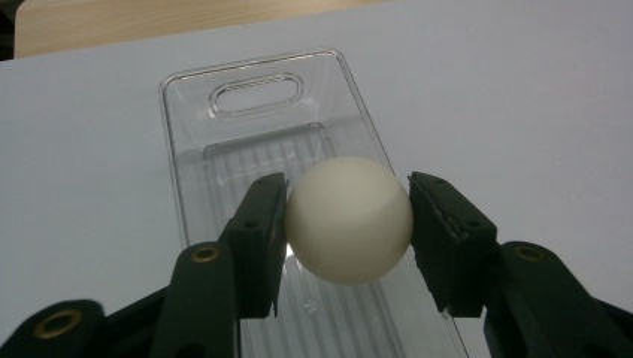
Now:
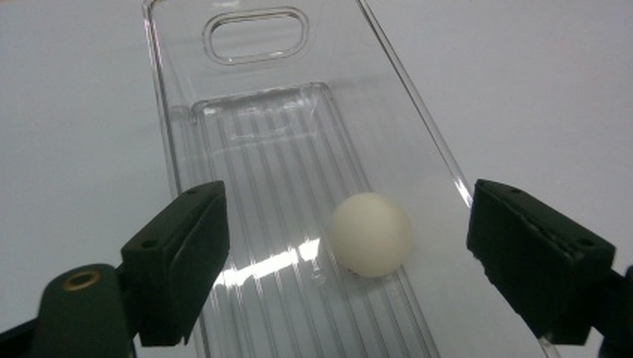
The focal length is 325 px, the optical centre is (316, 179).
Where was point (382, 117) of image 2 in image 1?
[371, 153]
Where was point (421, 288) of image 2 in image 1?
[396, 310]
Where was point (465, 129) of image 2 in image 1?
[446, 163]
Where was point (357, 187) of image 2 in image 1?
hidden
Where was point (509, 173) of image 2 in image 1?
[484, 206]
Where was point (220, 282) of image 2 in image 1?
hidden
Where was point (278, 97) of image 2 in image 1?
[278, 136]
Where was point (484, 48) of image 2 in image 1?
[471, 82]
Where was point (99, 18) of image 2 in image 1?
[122, 63]
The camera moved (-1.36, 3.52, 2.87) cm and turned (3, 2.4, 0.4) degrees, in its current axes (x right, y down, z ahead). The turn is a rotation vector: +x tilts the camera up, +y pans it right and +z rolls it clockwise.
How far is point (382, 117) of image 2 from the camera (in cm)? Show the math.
Match in image 1: (371, 153)
Lens distortion: small
Without the rotation = (371, 153) rotated by (-3, -2.4, -0.4) degrees = (357, 170)
Disparity in y = 170 - 117 = 53 px
Pixels from centre = 170 - 179 = -9 px
Depth = (focal length × move down - pixels from centre × move ahead) / disparity = (325 × 3.52 - (-9) × 2.87) / 53 = (1144 - (-25.83)) / 53 = 1169.83 / 53 = 22.1 cm
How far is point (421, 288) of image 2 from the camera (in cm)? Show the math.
Match in image 1: (396, 310)
Lens distortion: small
Without the rotation = (396, 310) rotated by (-3, -2.4, -0.4) degrees = (384, 328)
Disparity in y = 328 - 288 = 40 px
Pixels from centre = 328 - 179 = 149 px
Depth = (focal length × move down - pixels from centre × move ahead) / disparity = (325 × 3.52 - 149 × 2.87) / 40 = (1144 - 427.63) / 40 = 716.37 / 40 = 17.9 cm
